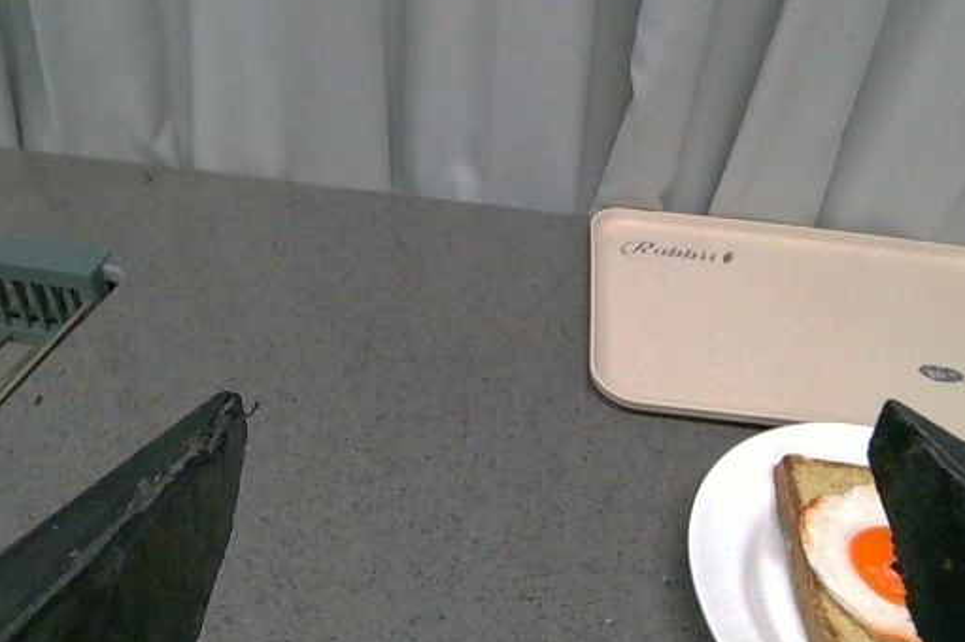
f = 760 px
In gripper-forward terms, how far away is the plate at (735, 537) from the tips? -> I'd say 19.2 centimeters.
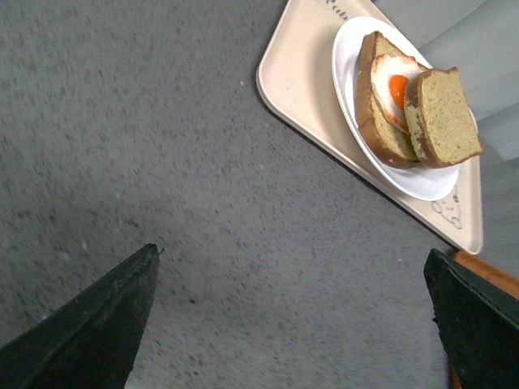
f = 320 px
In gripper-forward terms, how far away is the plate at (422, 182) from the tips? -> I'd say 24.0 centimeters.
